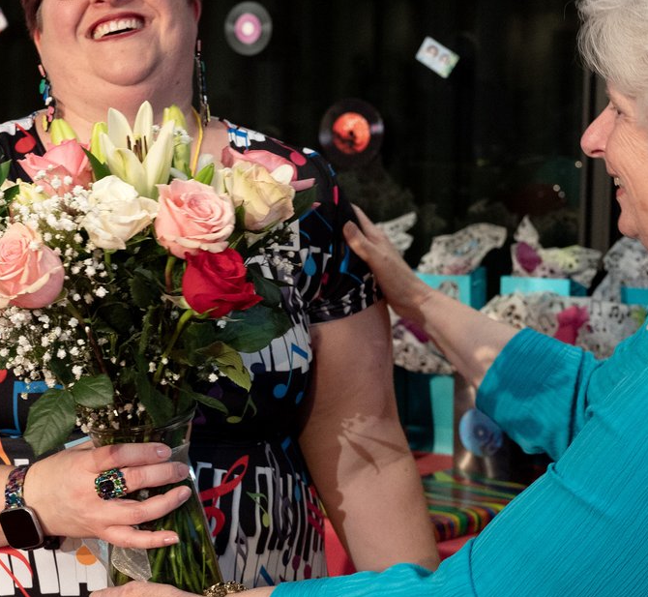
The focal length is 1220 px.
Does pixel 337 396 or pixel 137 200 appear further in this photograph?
pixel 337 396

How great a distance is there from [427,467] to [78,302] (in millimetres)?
1991

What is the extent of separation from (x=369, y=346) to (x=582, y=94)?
2811mm

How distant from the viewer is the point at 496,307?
9.61ft

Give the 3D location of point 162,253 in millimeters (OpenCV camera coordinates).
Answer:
(-147, -40, 1121)

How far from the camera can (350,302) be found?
160cm

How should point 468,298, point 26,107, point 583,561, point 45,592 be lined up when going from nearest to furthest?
point 583,561 < point 45,592 < point 468,298 < point 26,107

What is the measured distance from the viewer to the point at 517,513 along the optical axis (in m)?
1.10

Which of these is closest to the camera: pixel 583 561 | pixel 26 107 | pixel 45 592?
pixel 583 561

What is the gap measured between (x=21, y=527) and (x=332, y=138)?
341cm

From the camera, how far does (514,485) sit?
2848 mm

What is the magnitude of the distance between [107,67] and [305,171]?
0.91 ft

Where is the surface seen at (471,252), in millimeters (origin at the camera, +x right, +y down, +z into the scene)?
(402, -126, 3315)

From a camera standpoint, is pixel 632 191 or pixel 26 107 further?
pixel 26 107

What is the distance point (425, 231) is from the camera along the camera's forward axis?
450 cm

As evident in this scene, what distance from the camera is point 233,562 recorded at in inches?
56.0

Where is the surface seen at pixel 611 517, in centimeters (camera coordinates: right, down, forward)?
(25, 19, 105)

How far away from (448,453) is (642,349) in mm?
1773

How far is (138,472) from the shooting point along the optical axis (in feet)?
3.94

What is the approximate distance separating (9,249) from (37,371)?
17 centimetres

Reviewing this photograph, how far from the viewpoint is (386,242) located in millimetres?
1706

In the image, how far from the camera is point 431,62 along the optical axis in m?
4.28

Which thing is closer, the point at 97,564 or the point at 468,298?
the point at 97,564
